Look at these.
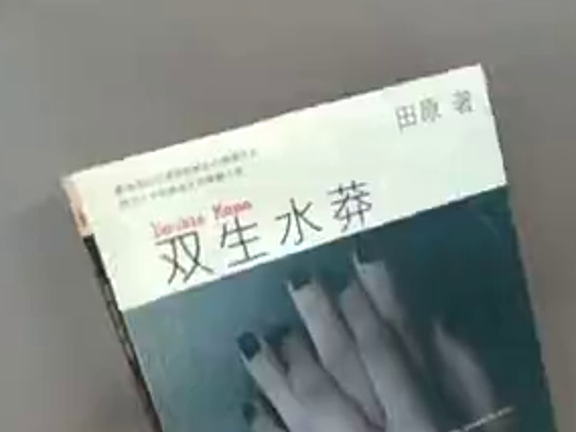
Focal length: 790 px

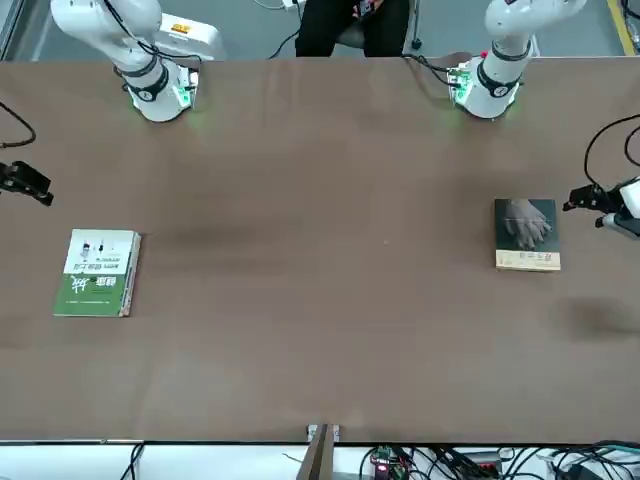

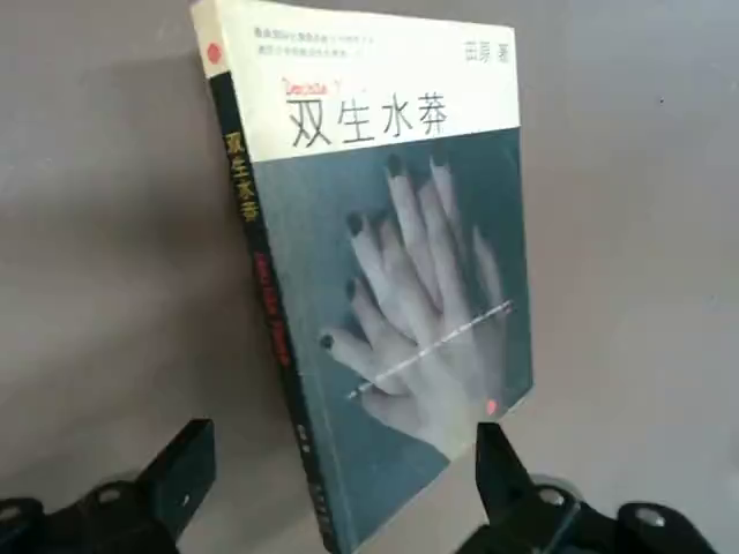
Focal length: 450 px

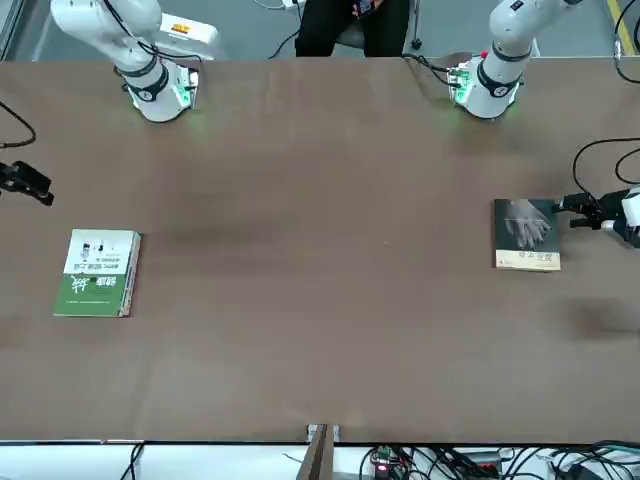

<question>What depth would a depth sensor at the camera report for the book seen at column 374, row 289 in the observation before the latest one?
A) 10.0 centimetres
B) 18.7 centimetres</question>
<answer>B) 18.7 centimetres</answer>
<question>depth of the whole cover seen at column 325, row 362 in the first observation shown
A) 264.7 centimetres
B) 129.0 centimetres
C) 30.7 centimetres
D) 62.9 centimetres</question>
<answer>C) 30.7 centimetres</answer>
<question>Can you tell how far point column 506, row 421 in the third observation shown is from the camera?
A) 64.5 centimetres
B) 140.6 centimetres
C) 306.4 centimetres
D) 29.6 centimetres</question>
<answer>D) 29.6 centimetres</answer>
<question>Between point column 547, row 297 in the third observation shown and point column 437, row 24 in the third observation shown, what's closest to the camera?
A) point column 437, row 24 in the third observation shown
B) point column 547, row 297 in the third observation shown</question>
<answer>A) point column 437, row 24 in the third observation shown</answer>
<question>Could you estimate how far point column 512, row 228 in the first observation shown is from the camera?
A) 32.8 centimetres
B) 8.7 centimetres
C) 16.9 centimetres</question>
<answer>A) 32.8 centimetres</answer>
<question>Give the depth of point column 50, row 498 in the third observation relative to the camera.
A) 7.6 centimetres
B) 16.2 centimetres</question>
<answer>B) 16.2 centimetres</answer>
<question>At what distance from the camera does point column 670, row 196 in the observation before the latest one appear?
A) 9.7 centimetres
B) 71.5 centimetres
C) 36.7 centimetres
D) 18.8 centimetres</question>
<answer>C) 36.7 centimetres</answer>
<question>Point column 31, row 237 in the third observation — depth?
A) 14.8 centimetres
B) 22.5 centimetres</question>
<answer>A) 14.8 centimetres</answer>
